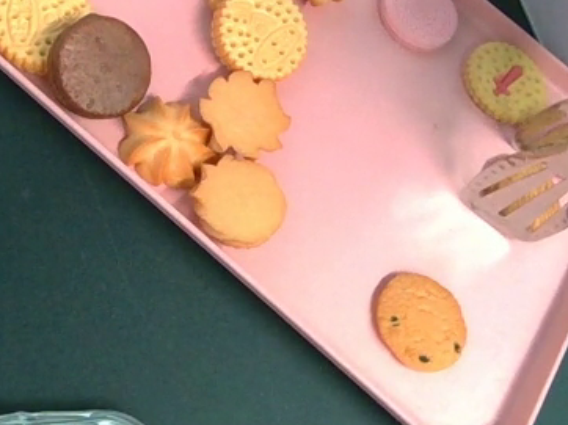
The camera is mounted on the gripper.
<question>If the robot exchanged the positions of the orange cookie near (242, 113) and the dark brown cookie near (99, 66), would the orange cookie near (242, 113) appear on the right or left of the dark brown cookie near (99, 66)?</question>
<answer>left</answer>
<question>If I drag the dark brown cookie near (99, 66) straight away from the orange cookie near (242, 113), which way does it move in the image, right or left?</question>
<answer>left</answer>
